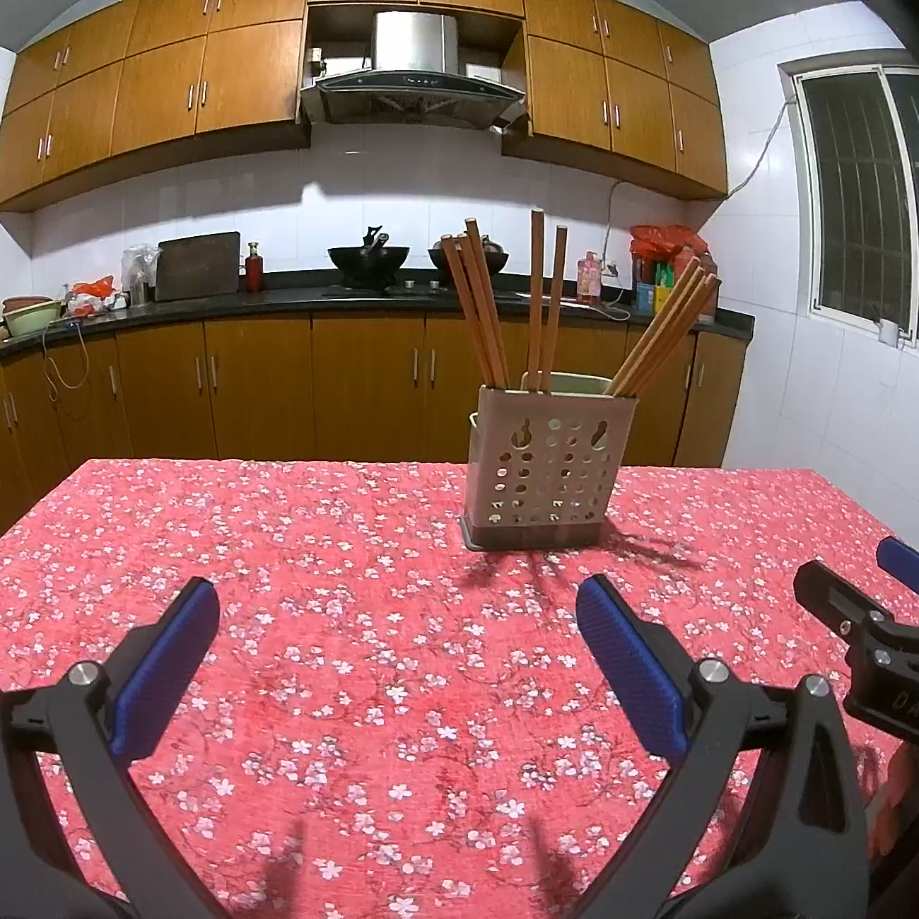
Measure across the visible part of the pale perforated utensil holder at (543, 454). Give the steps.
Real span ≈ 15.2 cm
Edges: (540, 549), (557, 373)
Span in the image = √((557 - 540)² + (549 - 373)²) = 177 px
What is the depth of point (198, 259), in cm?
164.8
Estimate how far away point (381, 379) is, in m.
1.45
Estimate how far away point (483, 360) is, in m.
0.29
